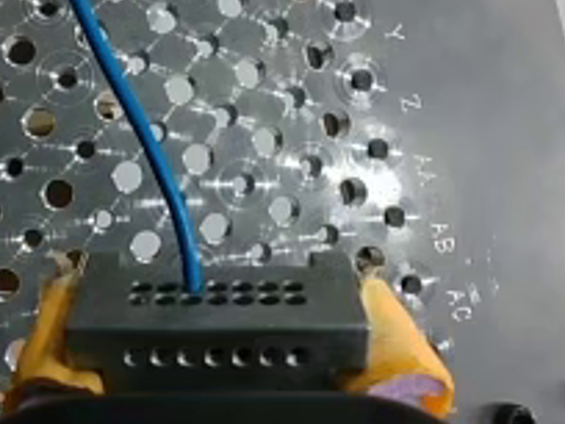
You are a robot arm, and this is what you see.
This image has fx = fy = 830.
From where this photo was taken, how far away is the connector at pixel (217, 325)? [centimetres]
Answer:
Depth: 10.8 centimetres.
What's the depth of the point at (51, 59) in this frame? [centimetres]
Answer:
The camera is 22.0 centimetres from the point at (51, 59).
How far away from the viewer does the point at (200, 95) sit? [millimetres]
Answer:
228 millimetres, roughly.
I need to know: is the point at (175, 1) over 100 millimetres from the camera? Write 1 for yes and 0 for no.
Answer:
1
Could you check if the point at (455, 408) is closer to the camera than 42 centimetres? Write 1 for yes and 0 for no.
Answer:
1
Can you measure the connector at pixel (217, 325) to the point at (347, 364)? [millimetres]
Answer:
I'd say 18 millimetres.
